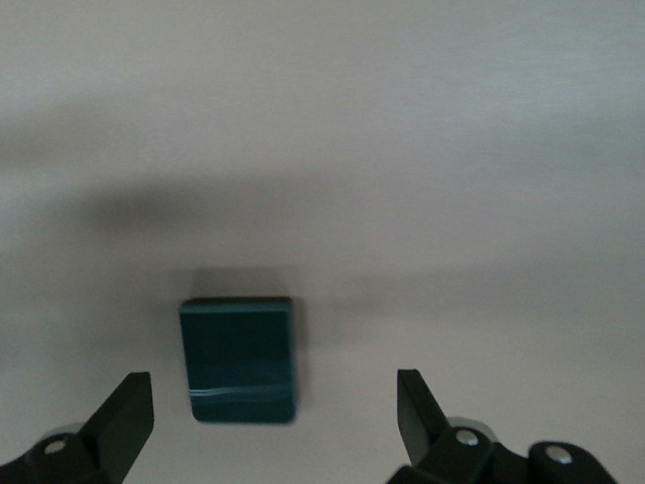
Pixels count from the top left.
(1) How far off is the phone at (237, 361) from the hand's fingertips?
(A) 5 cm
(B) 10 cm
(C) 7 cm
Solution: (B) 10 cm
